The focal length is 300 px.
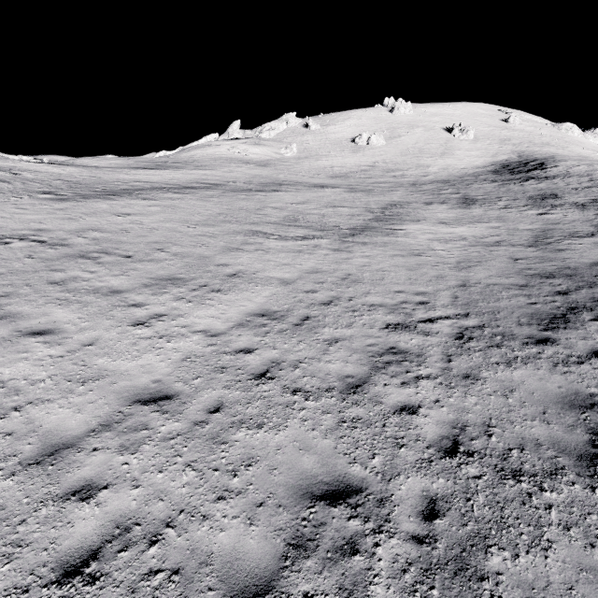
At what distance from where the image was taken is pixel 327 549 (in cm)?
401

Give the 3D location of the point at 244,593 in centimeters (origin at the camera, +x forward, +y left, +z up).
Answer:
(360, 66, -355)

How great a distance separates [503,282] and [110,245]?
16.8m

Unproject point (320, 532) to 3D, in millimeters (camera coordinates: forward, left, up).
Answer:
(4195, -308, -3271)

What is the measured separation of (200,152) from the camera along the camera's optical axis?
60.5 meters

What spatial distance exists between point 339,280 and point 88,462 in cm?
944

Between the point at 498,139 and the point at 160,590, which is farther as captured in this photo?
the point at 498,139

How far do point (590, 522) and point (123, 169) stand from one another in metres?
45.9

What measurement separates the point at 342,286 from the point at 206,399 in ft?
22.8

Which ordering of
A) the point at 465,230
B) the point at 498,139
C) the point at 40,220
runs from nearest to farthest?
the point at 40,220, the point at 465,230, the point at 498,139

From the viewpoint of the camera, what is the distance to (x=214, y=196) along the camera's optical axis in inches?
974

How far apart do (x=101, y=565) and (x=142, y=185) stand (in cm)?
2966

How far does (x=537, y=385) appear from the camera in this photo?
680 centimetres

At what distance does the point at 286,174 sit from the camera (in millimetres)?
47781

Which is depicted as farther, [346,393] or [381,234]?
[381,234]

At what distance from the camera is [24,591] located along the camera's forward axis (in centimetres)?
357

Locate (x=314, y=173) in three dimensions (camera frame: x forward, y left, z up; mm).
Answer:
(52156, -2689, 21922)

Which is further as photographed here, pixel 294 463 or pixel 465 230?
pixel 465 230

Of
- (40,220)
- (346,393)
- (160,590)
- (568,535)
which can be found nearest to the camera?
(160,590)

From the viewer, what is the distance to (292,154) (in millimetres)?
65562

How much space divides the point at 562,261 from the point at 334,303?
11.9 m

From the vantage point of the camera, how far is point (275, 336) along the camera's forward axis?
8.49 m

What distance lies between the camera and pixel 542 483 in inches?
189
